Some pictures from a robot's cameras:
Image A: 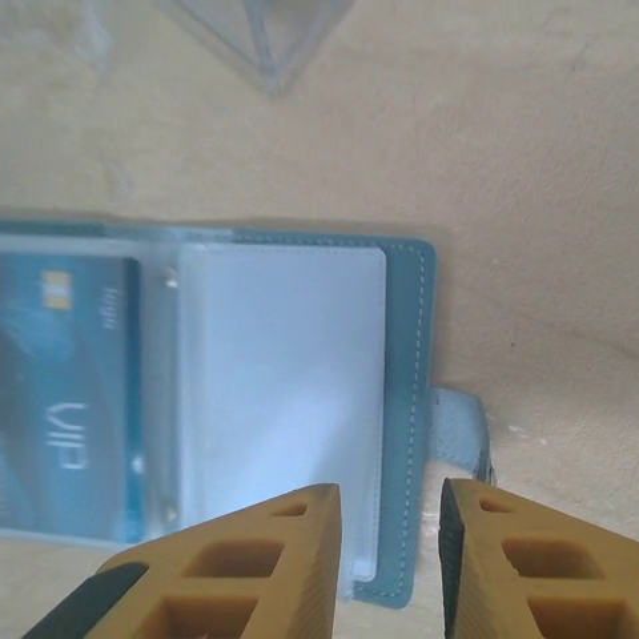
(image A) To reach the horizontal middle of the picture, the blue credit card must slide right.
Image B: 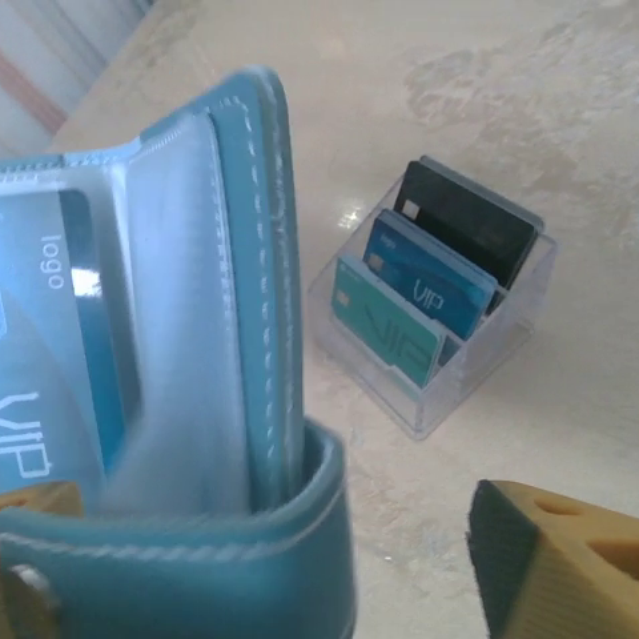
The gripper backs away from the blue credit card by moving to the left.
